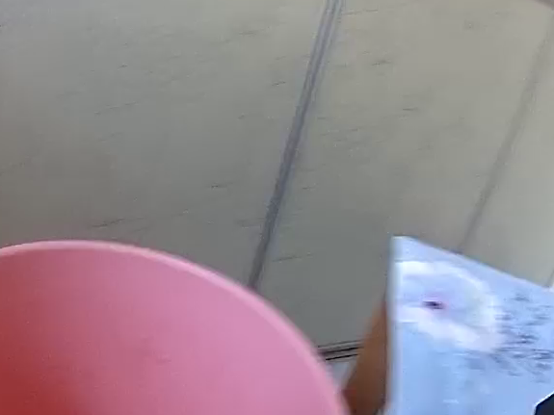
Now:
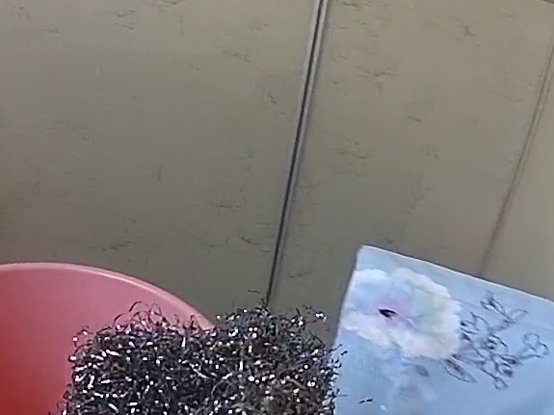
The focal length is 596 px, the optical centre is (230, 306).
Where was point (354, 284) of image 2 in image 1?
[398, 276]
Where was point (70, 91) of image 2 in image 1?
[76, 58]
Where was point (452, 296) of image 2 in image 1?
[488, 290]
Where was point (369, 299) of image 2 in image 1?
[416, 291]
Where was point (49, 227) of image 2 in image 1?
[40, 201]
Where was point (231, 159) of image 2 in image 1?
[232, 138]
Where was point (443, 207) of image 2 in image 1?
[428, 197]
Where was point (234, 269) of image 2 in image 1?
[223, 250]
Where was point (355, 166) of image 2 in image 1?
[350, 152]
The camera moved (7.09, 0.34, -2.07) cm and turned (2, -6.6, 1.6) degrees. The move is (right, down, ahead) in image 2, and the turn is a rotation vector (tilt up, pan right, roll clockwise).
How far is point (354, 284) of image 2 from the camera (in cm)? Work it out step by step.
Same point in image 1: (398, 276)
Lens distortion: small
Without the rotation = (398, 276) rotated by (-2, 6.6, -1.6) degrees = (474, 290)
Shift in x = 474 − 354 = 120 px
Pixels from centre = 474 − 230 = 244 px
Depth = (focal length × move right − pixels from centre × move ahead) / shift = (596 × 7.09 − 244 × (-2.07)) / 120 = (4225.64 − (-505.08)) / 120 = 4730.72 / 120 = 39.4 cm
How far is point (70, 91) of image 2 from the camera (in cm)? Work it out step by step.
Same point in image 1: (76, 58)
Lens distortion: too large to triangulate
Depth ≈ 56.5 cm
